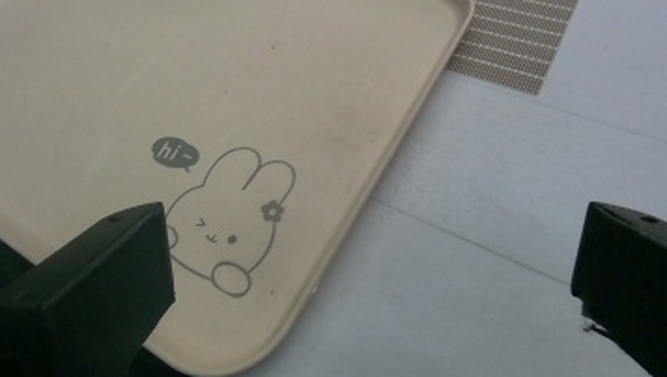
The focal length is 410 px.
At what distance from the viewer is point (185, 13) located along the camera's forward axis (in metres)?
0.293

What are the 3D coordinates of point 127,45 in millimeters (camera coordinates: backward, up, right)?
(-284, 100, -144)

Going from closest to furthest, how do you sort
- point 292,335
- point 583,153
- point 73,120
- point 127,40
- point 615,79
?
point 292,335 < point 583,153 < point 615,79 < point 73,120 < point 127,40

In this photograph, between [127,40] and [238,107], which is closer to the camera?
[238,107]

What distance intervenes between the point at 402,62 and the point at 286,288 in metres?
0.148

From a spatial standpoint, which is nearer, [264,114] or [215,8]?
[264,114]

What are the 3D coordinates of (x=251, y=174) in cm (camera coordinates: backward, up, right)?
(-21.6, 0.7, -4.4)

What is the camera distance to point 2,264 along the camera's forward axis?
217 mm

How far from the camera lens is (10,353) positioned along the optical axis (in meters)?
0.054

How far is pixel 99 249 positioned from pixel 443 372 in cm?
13.9

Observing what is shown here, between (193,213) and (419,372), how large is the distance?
13.1cm

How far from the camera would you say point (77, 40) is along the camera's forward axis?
0.295 metres

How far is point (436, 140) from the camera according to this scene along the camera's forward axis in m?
0.215

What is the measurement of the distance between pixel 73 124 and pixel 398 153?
201 millimetres

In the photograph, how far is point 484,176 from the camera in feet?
0.660

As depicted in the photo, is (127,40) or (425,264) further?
(127,40)

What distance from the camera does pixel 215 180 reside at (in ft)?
0.713

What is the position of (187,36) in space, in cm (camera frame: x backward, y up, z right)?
(-28.0, 10.5, -10.1)

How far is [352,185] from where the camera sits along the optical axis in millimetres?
205

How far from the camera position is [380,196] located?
0.202 meters

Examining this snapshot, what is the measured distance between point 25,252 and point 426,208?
0.200 meters

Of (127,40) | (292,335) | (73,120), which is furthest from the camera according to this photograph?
(127,40)

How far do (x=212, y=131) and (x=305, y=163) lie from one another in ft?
0.203
